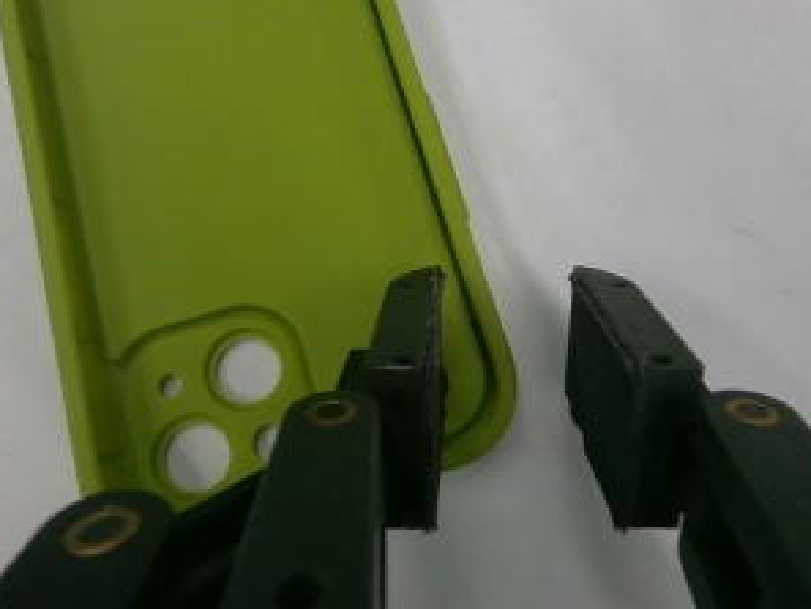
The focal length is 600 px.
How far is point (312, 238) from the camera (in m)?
0.122
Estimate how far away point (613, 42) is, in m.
0.134
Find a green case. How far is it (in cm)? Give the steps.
Position in the image: (244, 189)
Endpoints: (39, 242), (451, 170)
Size in pixels = sqrt((451 - 39)^2 + (242 - 170)^2) = 418 px
Actual size ≈ 8.1 cm
Distance from the camera = focal length * actual size / size in pixels = 600 * 8.1 / 418 = 11.6 cm
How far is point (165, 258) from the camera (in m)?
0.120
